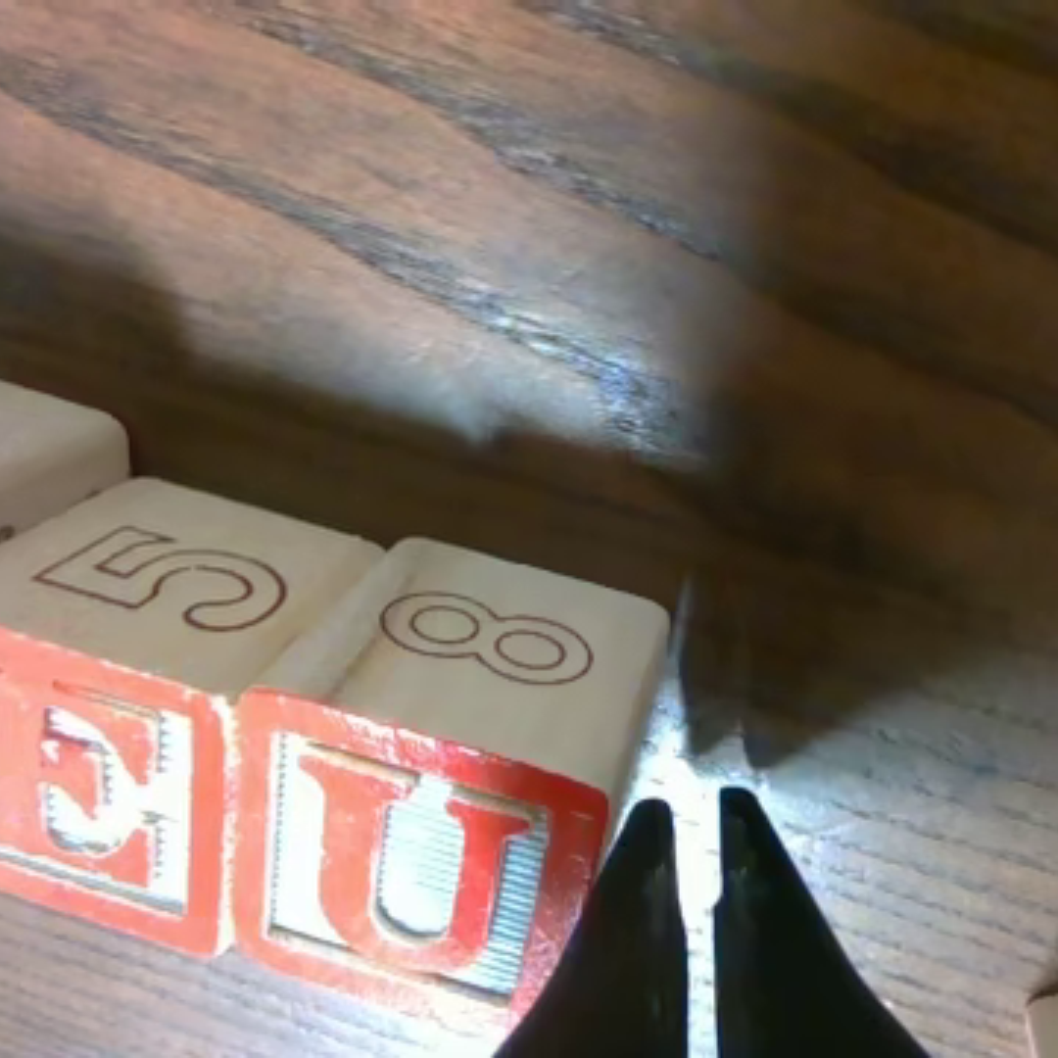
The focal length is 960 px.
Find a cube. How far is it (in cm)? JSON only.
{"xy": [445, 718], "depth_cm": 7.5}
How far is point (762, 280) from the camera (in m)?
0.085
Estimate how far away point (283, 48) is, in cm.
8.3
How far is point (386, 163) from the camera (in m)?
0.086
